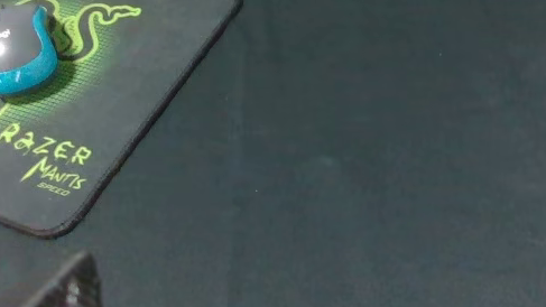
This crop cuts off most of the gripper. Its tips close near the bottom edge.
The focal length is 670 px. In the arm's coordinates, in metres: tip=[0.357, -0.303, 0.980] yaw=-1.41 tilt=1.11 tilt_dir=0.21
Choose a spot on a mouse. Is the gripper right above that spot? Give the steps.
Mouse: at (17, 48)
Spot straight below the gripper: below the image
Offset right in the image ≈ -0.245 m
Offset up in the image ≈ 0.301 m
Image right, in the arm's axes = (cos(yaw), sin(yaw)) = (cos(-1.41), sin(-1.41)) = (0.160, -0.987)
Image up, in the arm's axes = (-sin(yaw), cos(yaw)) = (0.987, 0.160)
Move = offset right × image right + offset up × image up = -0.245 × (0.160, -0.987) + 0.301 × (0.987, 0.160) = (0.258, 0.290) m
Goal = tip + move = (0.357, -0.303) + (0.258, 0.290) = (0.615, -0.013) m
Distance to move = √(0.258² + 0.290²) = 0.388 m
Lined up (within 0.02 m)? 0.388 ≥ 0.02, so no
